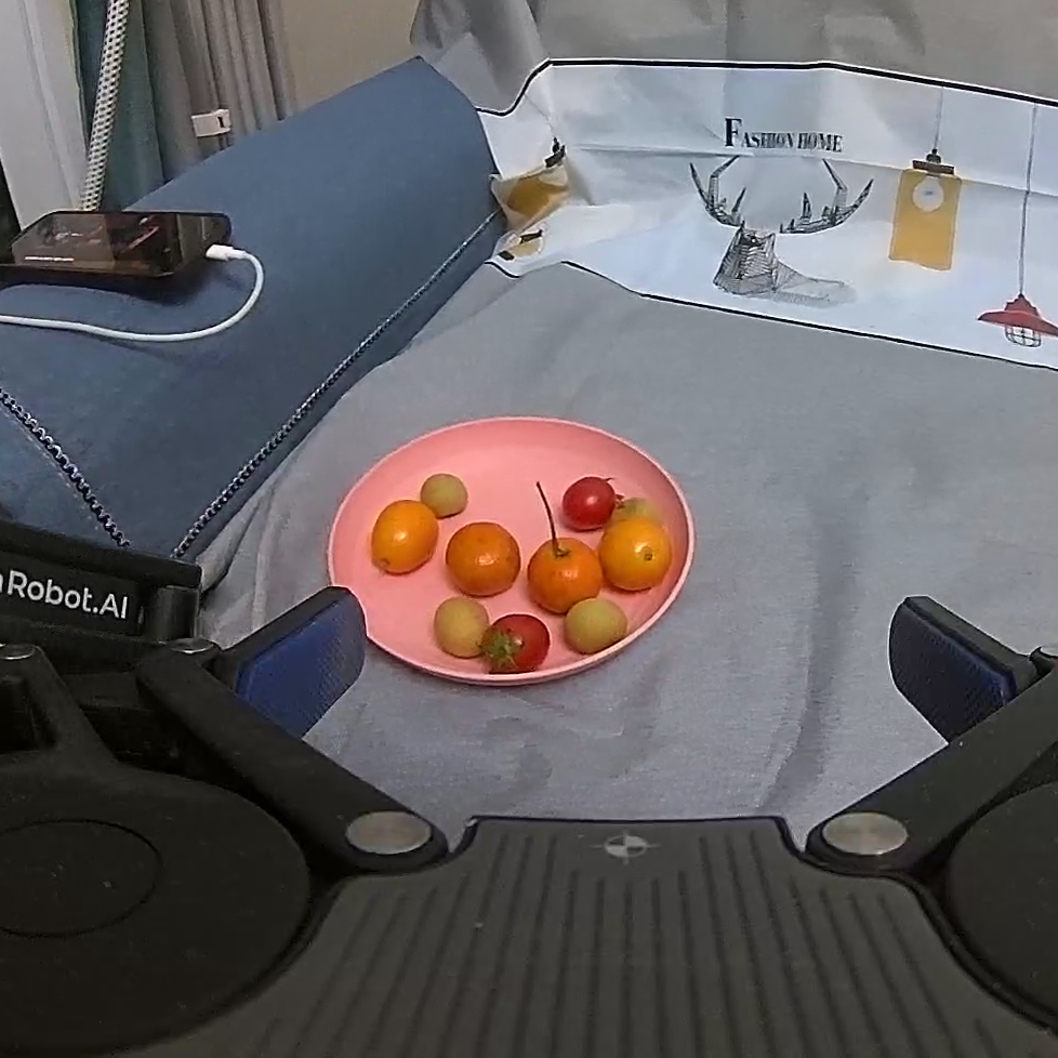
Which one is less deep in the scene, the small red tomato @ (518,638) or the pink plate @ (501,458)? The small red tomato is nearer the lens.
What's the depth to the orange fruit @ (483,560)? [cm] 40.9 cm or so.
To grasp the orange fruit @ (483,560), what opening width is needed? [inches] My estimate is 1.5 in.
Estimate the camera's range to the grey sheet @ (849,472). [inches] It's about 20.1 in away.
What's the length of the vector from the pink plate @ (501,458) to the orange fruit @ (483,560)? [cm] 10.8 cm
